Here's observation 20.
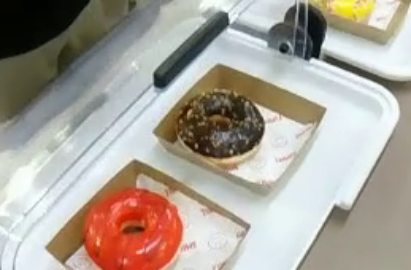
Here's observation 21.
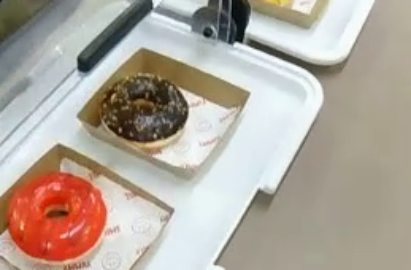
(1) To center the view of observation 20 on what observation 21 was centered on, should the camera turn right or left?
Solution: right
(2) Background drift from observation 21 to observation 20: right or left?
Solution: right
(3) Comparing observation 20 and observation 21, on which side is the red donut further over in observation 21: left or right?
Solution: left
